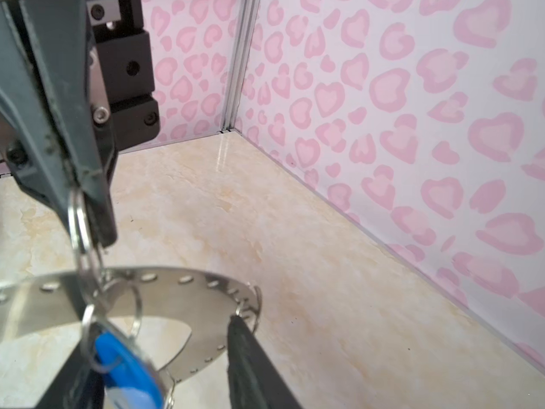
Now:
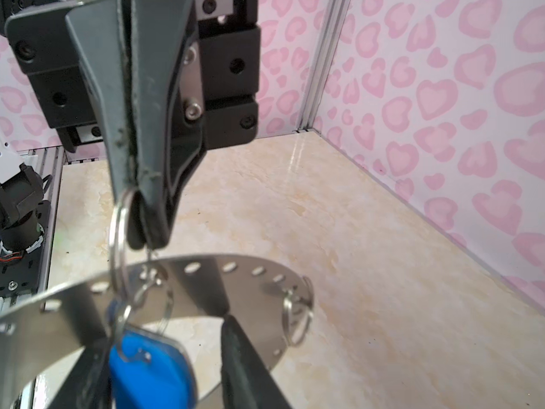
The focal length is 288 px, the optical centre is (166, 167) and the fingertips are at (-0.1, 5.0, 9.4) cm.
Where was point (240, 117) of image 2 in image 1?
[143, 116]
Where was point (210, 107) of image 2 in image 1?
[115, 109]
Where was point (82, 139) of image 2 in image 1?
out of view
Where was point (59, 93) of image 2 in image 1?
out of view
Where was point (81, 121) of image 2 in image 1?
out of view
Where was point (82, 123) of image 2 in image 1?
out of view
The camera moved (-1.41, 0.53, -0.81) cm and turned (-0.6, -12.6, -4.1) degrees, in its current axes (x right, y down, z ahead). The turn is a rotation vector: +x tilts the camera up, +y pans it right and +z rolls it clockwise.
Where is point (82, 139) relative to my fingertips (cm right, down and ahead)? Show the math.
Match in image 1: out of view, so can't triangulate
Depth ≈ 15.6 cm
Right of the camera = (x - centre x) × depth / focal length = (82 - 166) × 15.6 / 288 = -4.5 cm
Down from the camera = (y - centre y) × depth / focal length = (139 - 167) × 15.6 / 288 = -1.5 cm
Offset = (right, down, depth) - fingertips = (-4.5, -1.5, 15.6) - (-0.1, 5.0, 9.4) = (-4.4, -6.5, 6.2) cm
Would the fingertips close on that exact spot? no
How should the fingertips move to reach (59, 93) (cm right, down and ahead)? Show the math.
Match in image 1: out of view, so can't triangulate
Depth ≈ 13.2 cm
Right of the camera ≈ -4.9 cm
Down from the camera ≈ -3.2 cm
Offset = (right, down, depth) - fingertips = (-4.9, -3.2, 13.2) - (-0.1, 5.0, 9.4) = (-4.8, -8.2, 3.8) cm
Would the fingertips close on that exact spot? no
